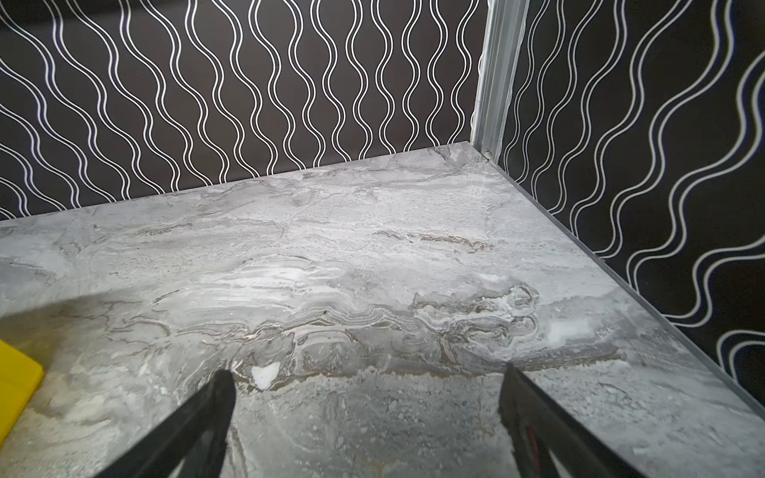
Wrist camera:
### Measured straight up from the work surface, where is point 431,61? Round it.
It's 11 centimetres up.

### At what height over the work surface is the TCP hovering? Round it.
The tips are 10 centimetres up.

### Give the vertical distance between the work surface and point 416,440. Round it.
It's 0 centimetres up.

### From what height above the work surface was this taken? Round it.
The camera is at 20 centimetres.

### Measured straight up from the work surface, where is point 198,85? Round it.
Its height is 12 centimetres.

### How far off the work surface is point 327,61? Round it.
Its height is 13 centimetres.

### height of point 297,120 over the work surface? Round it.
It's 6 centimetres up.

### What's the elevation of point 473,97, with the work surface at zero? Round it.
It's 5 centimetres up.

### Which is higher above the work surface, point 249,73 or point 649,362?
Point 249,73 is higher.

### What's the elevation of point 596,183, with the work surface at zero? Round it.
It's 2 centimetres up.

